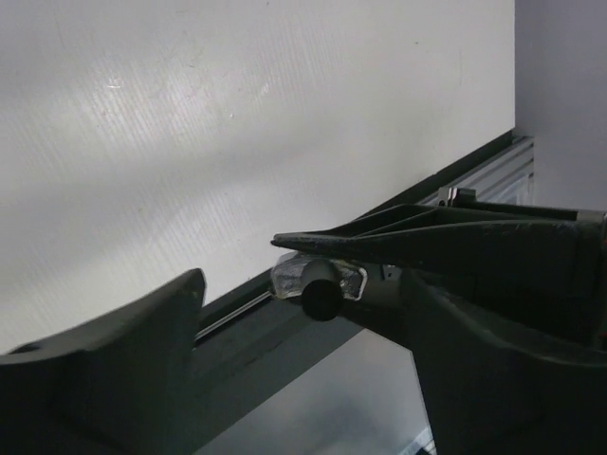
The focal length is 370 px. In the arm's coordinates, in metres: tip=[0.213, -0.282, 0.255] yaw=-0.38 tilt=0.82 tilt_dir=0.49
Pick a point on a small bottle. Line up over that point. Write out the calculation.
Small bottle: at (318, 282)
Going straight down, the gripper lands at: (154, 190)
Gap right in the picture ≈ 0.010 m
Gap up in the picture ≈ -0.006 m
Picture right, in the arm's axes = (cos(yaw), sin(yaw)) = (cos(-0.38), sin(-0.38)) = (0.929, -0.371)
Picture up, in the arm's axes = (-sin(yaw), cos(yaw)) = (0.371, 0.929)
Move = gap right × picture right + gap up × picture up = 0.010 × (0.929, -0.371) + (-0.006) × (0.371, 0.929) = (0.007, -0.009) m
Goal = tip + move = (0.213, -0.282) + (0.007, -0.009) = (0.220, -0.291) m
Distance to move = √(0.007² + (-0.009)²) = 0.011 m
Already lined up (within 0.02 m)? 0.011 < 0.02, so yes
